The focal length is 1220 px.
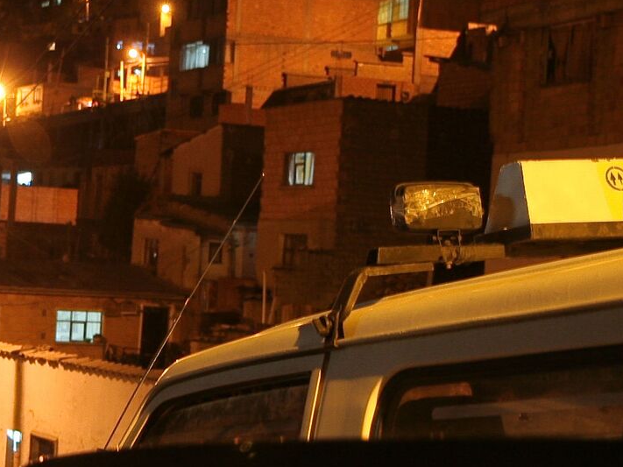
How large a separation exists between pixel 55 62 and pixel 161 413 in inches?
2619

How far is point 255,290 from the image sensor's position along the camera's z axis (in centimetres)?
2945

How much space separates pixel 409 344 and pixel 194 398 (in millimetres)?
1111

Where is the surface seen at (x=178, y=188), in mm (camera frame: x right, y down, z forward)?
(-4101, -1377, 37671)

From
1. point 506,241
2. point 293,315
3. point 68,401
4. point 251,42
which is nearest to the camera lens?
point 506,241

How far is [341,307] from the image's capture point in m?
3.09

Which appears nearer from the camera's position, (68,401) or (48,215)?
(68,401)

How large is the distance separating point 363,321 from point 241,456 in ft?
2.92

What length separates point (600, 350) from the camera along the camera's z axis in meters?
2.45

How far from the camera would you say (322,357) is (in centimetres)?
316

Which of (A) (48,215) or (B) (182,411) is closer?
(B) (182,411)

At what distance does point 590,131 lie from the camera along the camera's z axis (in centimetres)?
1818

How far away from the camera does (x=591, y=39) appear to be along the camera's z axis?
18.0 metres

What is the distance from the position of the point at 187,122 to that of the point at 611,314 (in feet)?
137

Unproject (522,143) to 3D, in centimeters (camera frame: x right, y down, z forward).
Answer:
(313, -137, 1912)

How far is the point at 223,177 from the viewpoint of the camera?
35188mm

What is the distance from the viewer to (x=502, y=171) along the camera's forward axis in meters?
3.90

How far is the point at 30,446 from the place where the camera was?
62.6 ft

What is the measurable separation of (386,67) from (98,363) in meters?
25.0

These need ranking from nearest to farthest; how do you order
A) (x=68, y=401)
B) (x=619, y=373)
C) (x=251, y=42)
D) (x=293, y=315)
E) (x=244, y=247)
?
(x=619, y=373), (x=68, y=401), (x=293, y=315), (x=244, y=247), (x=251, y=42)

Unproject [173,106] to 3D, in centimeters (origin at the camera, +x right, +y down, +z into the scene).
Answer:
(-511, -474, 4542)

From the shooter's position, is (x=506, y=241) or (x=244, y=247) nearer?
(x=506, y=241)

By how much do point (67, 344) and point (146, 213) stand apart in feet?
27.6
